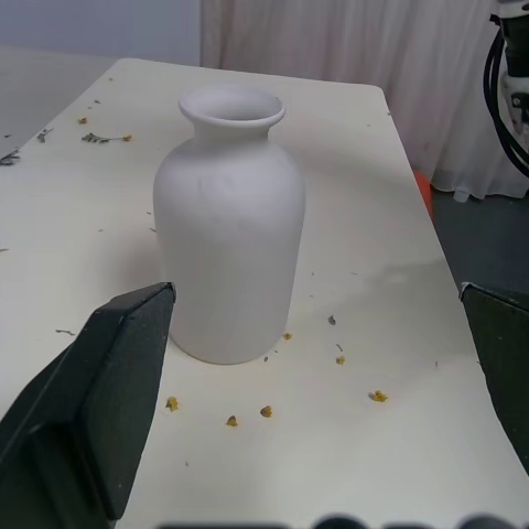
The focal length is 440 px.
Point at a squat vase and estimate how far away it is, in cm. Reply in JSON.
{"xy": [231, 241], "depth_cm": 19.2}
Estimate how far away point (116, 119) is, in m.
0.472
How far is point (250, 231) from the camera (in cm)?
19.2
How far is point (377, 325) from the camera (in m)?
0.277
